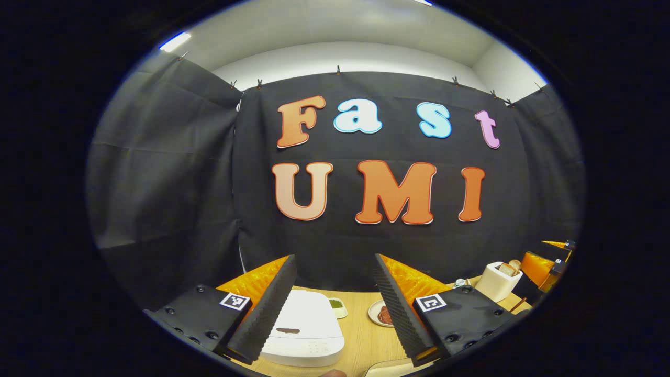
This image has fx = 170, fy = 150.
[INFO] nearer item, the spot at pixel (309, 242) vs the spot at pixel (405, 243): spot at pixel (405, 243)
[INFO] the spot at pixel (193, 222) distance to camera (inches): 23
[INFO] camera depth of the spot at pixel (394, 177) (inches): 28
